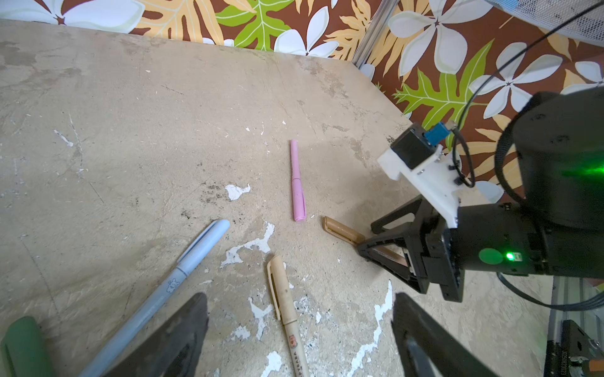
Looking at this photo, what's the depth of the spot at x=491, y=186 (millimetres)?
550 mm
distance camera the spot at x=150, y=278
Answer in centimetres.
18 cm
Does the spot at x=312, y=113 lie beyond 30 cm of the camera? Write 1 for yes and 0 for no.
1
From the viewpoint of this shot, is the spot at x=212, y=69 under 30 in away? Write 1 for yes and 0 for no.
1
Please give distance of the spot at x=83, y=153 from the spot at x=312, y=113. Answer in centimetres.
33 cm
